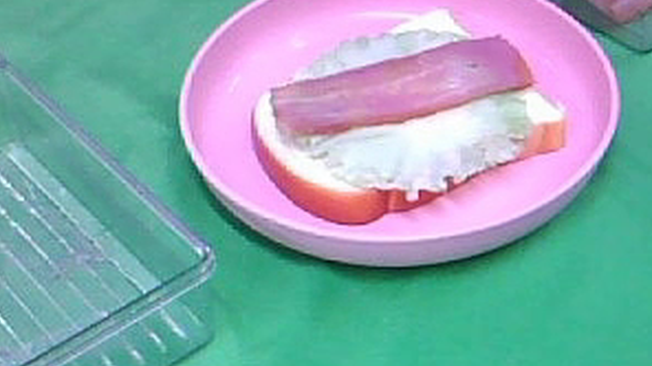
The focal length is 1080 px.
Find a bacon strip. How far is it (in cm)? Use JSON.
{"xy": [454, 73], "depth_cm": 52.5}
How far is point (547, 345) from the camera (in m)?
0.458
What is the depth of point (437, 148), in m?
0.503
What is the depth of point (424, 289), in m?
0.480
